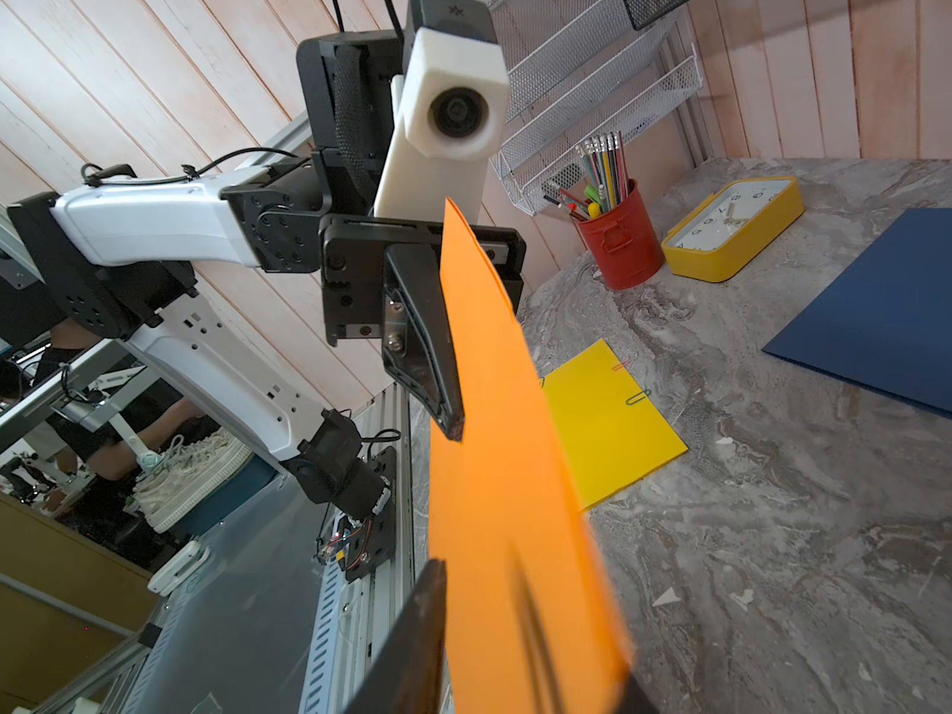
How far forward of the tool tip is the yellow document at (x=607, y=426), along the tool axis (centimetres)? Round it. 29 centimetres
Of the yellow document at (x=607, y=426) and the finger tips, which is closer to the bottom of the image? the finger tips
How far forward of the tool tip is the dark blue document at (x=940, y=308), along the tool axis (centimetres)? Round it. 24 centimetres
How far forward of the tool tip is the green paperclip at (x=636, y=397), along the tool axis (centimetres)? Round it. 31 centimetres
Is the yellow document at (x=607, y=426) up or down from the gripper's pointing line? down
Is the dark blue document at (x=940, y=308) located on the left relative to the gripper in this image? no
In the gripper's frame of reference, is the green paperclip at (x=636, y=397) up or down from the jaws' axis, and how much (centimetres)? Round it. down 15 centimetres
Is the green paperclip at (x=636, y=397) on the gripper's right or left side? right
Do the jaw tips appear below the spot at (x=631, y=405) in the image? yes
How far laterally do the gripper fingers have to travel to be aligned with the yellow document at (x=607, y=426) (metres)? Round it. right 0.11 metres
